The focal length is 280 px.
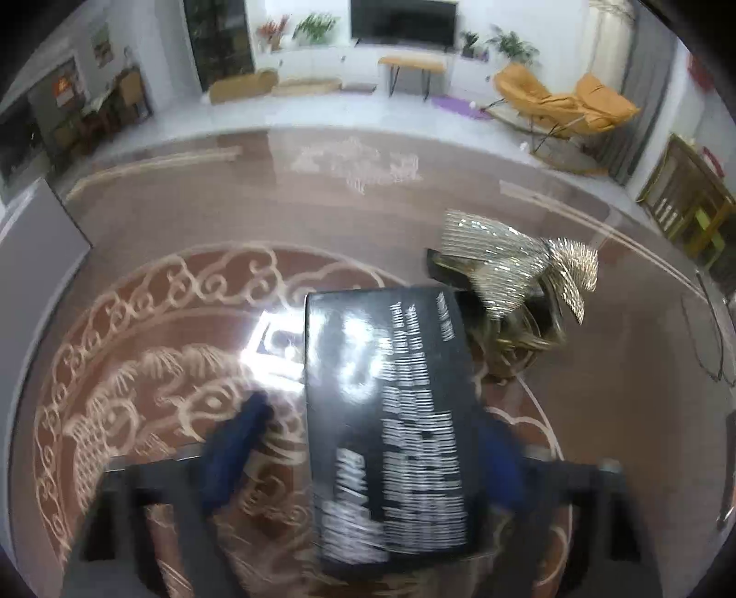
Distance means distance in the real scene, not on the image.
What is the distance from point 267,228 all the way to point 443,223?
0.390 ft

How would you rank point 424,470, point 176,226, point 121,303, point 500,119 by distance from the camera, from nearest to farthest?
point 424,470 < point 121,303 < point 176,226 < point 500,119

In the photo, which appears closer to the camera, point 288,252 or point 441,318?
point 441,318

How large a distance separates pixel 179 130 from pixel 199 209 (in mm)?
2602

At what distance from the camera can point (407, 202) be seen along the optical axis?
0.189m

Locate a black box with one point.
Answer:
[387, 423]

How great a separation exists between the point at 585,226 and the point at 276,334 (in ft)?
0.878

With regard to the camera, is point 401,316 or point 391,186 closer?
point 401,316

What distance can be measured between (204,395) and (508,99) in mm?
1743

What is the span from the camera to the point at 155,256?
0.171 metres

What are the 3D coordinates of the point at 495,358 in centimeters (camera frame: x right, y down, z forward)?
(6.7, 2.0, 12.9)

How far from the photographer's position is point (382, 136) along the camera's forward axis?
0.248 metres

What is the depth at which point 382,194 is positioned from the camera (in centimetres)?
19.4

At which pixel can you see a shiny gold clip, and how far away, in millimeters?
[515, 272], 93 millimeters

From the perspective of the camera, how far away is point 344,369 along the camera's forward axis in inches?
3.63

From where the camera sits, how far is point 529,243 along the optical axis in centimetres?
9.3

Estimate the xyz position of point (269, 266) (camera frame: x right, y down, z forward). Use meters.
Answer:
(-0.055, -0.031, 0.161)

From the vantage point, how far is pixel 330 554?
0.064m

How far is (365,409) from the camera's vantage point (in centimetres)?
8.5

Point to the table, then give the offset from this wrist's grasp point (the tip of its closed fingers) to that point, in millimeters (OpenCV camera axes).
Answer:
(184,221), offset (-143, -114, 58)
